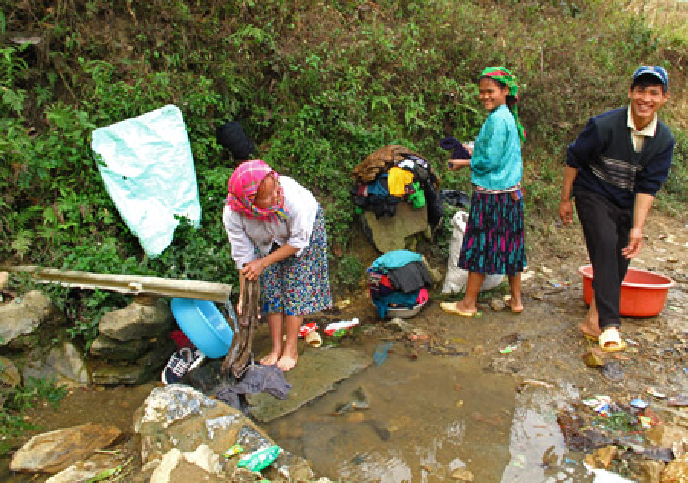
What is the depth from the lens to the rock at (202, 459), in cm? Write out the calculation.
Opposite edges: (183, 453), (220, 472)
True span across the view ≈ 20.2 cm
Span in pixels = sqrt((220 - 183)^2 + (472 - 453)^2) = 42 px
Focal length ≈ 520 px
Depth = focal length * true span / span in pixels = 520 * 20.2 / 42 = 250.1 cm
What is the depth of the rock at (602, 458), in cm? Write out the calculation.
Opposite edges: (584, 461), (618, 451)
True span across the view ≈ 18.6 cm
Span in pixels = sqrt((618 - 584)^2 + (461 - 451)^2) = 35 px
Depth = focal length * true span / span in pixels = 520 * 18.6 / 35 = 276.3 cm
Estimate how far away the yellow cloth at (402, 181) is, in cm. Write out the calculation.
Opposite edges: (396, 165), (396, 197)
True span across the view ≈ 29.5 cm
Span in pixels = 197 - 165 = 32 px
Depth = focal length * true span / span in pixels = 520 * 29.5 / 32 = 479.4 cm
